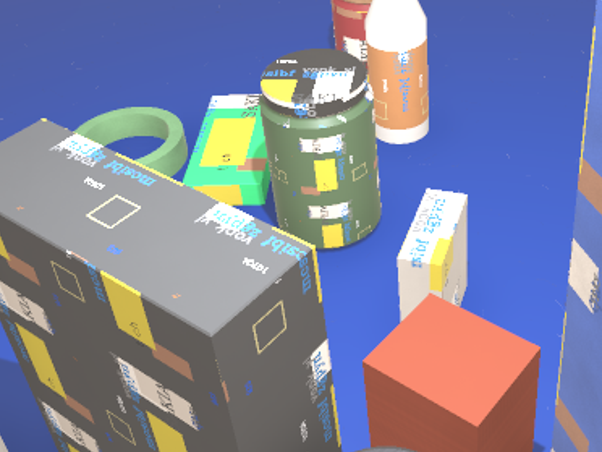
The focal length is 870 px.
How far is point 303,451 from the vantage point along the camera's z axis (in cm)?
40.2

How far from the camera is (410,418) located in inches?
18.01

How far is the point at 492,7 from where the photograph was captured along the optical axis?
946 mm

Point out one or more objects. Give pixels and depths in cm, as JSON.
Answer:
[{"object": "box", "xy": [230, 153], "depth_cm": 73.9}, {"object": "bottle", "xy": [397, 55], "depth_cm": 70.5}]

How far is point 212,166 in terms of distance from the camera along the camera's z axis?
0.727 m

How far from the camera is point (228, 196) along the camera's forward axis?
714 mm

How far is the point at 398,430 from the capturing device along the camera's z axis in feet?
1.549

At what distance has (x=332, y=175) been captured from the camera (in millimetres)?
615
